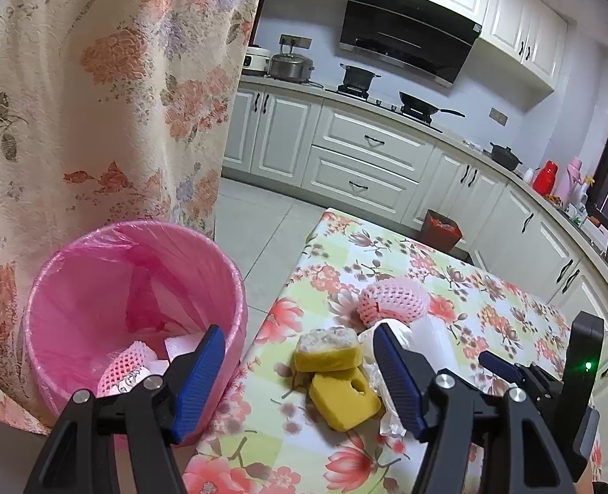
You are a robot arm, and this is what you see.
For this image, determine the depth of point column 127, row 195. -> Roughly 0.29 m
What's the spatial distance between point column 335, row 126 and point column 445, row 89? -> Roughly 1.03 m
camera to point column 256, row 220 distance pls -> Roughly 1.59 m
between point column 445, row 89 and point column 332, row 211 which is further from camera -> Point column 445, row 89
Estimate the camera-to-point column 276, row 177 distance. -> Roughly 1.83 m
